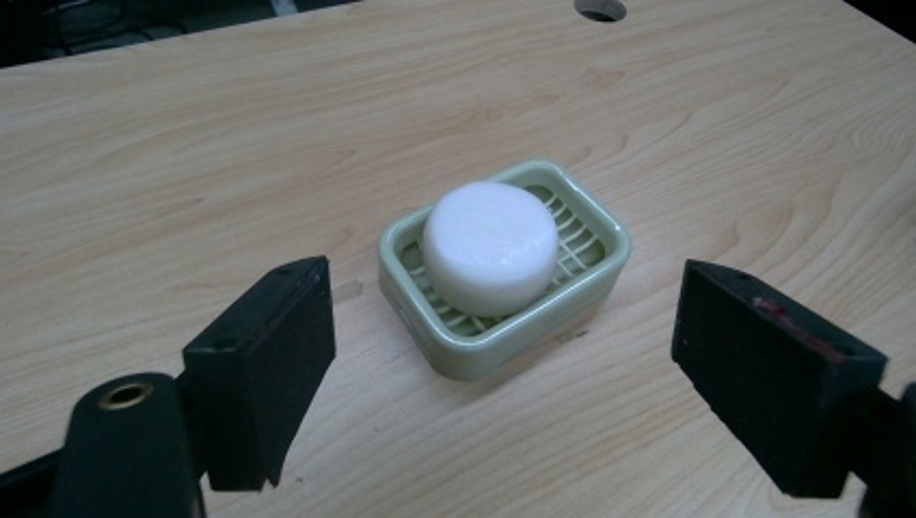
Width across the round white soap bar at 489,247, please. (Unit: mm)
about 63 millimetres
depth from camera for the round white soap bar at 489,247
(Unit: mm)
about 213 millimetres
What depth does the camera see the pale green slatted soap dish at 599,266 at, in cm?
about 23.7 centimetres
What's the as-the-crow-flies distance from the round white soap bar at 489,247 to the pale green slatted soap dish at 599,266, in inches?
about 2.5 inches
